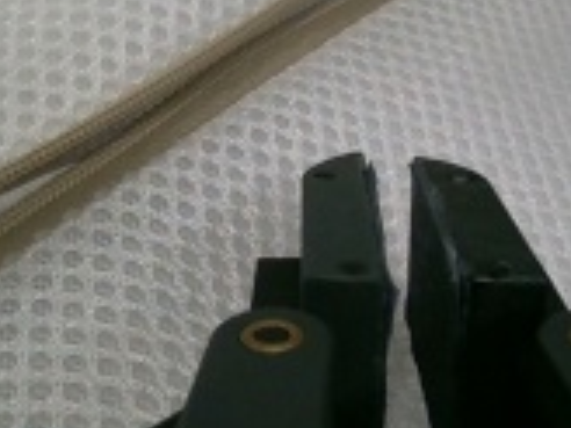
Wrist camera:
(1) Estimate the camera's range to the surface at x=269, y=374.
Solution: around 0.067 m
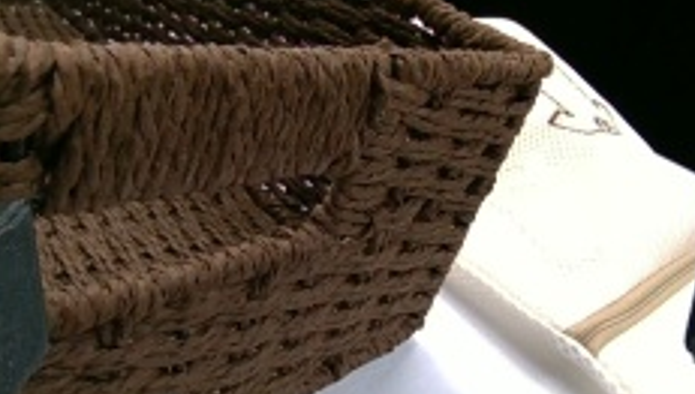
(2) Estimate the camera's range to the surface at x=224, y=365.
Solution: around 0.173 m
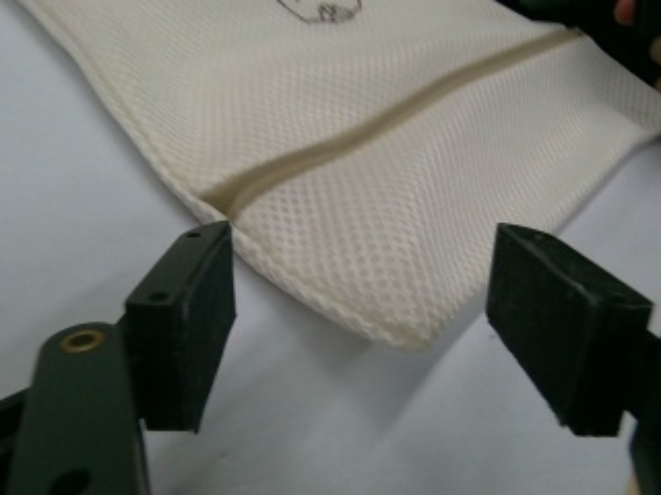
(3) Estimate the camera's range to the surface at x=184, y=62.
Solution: around 0.183 m
